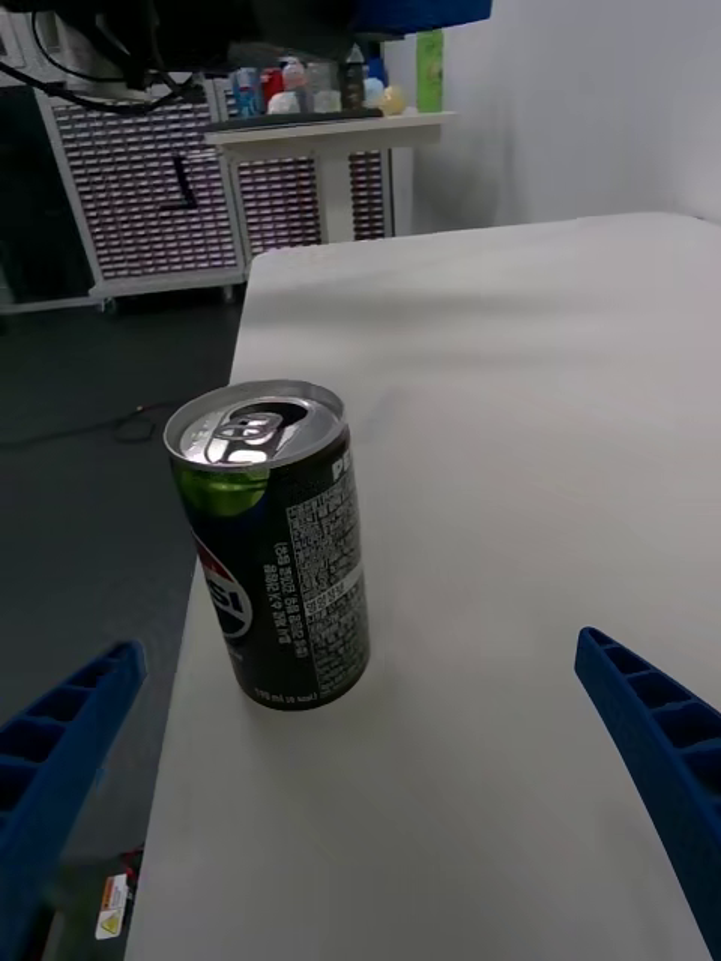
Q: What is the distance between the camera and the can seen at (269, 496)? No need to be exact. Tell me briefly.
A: About 6in from the camera.
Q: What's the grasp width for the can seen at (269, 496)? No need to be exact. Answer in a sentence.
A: I'd put it at 2in.
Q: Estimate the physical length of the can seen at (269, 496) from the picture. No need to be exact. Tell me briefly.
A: Looks like 4in.
